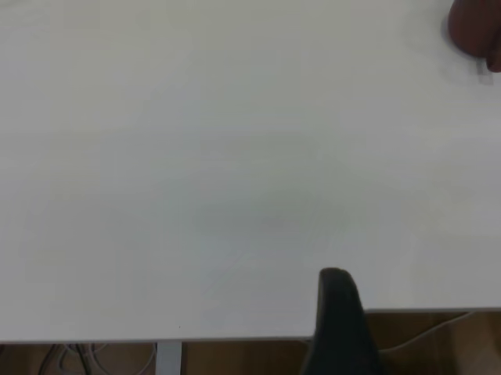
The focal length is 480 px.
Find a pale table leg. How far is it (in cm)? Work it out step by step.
Location: (168, 358)
Opposite edges: (156, 357), (181, 357)
Size in pixels = 181 − 156 = 25 px
Actual size ≈ 6.4 cm
Depth = focal length × actual size ÷ size in pixels = 480 × 6.4 ÷ 25 = 122.9 cm
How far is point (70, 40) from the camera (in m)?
0.597
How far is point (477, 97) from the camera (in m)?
0.549
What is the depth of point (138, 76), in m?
0.572
